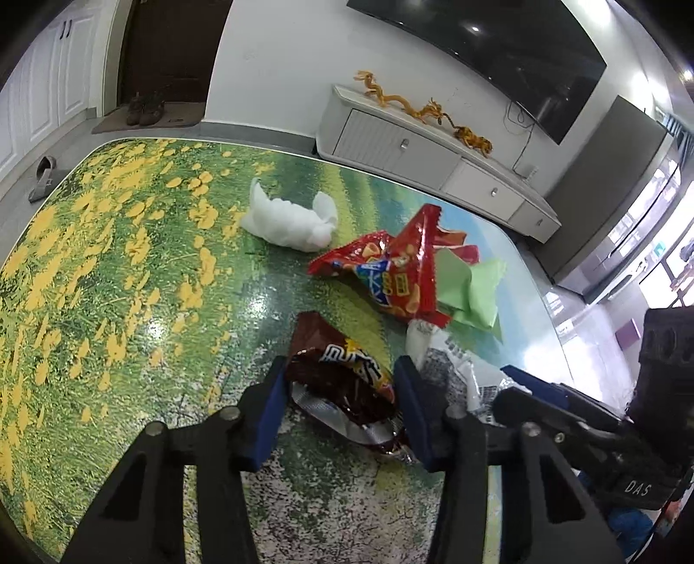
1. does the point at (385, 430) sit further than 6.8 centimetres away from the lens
Yes
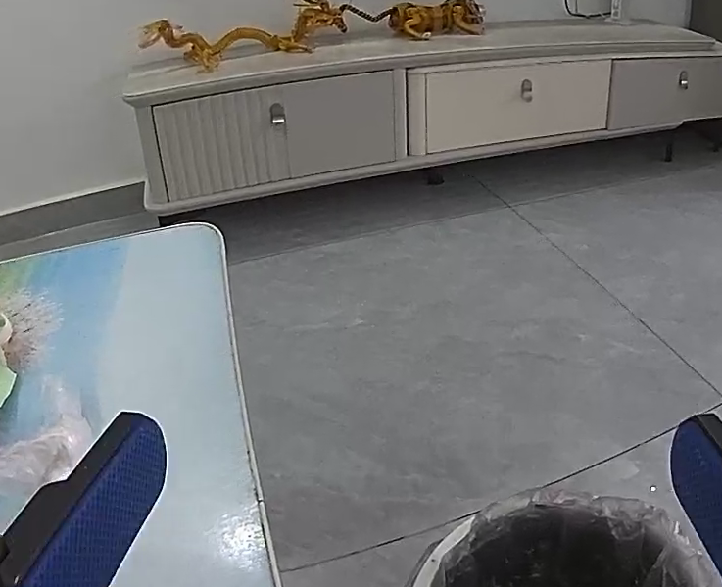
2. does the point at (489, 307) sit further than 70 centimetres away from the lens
Yes
